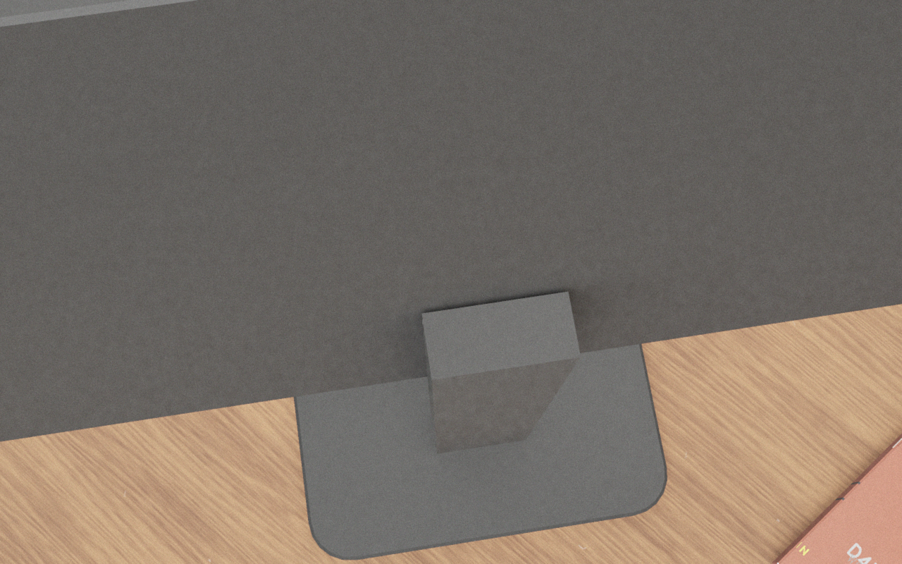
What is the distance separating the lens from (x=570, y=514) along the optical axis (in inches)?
25.01

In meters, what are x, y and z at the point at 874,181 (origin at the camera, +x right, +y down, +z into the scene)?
(0.128, -0.030, 0.321)

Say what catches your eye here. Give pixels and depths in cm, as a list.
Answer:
- monitor (441,206): 28.0 cm

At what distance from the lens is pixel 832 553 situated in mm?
627

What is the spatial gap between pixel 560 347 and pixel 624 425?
27.8 cm

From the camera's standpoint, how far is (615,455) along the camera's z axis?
0.645 metres

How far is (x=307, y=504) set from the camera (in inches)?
25.08

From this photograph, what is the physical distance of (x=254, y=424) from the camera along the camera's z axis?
0.658 meters

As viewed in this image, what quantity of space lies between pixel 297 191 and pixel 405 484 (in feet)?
1.352

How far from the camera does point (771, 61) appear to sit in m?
0.223

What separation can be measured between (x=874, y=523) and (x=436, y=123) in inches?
20.14

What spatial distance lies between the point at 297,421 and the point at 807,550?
1.035ft

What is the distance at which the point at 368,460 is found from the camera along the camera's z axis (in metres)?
0.643

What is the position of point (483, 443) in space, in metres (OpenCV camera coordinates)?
(0.019, 0.095, 0.625)

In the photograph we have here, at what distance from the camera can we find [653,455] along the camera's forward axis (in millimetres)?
645

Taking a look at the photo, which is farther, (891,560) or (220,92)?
(891,560)

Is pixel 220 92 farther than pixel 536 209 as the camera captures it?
No

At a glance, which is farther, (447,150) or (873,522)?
(873,522)
